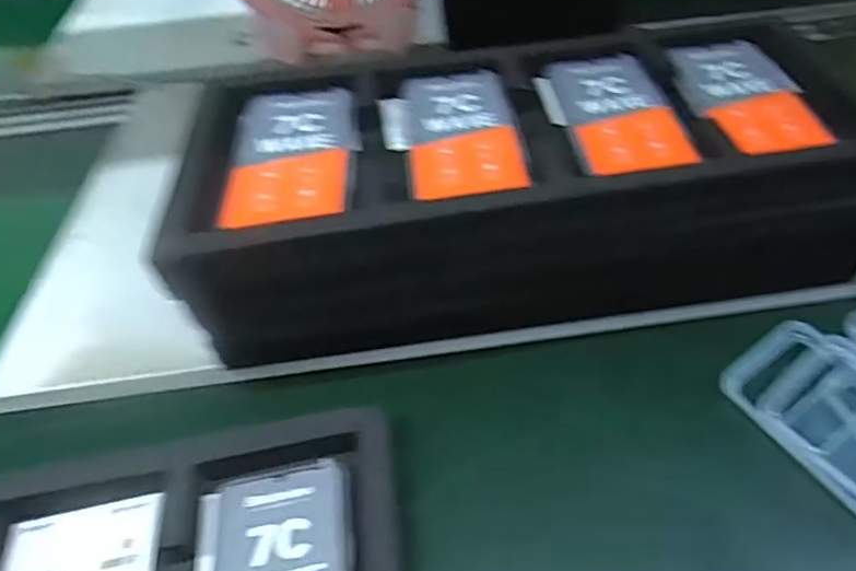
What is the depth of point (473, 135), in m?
0.477
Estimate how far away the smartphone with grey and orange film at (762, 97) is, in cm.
49.0
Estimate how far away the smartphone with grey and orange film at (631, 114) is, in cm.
49.2
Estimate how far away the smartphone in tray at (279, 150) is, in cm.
46.2
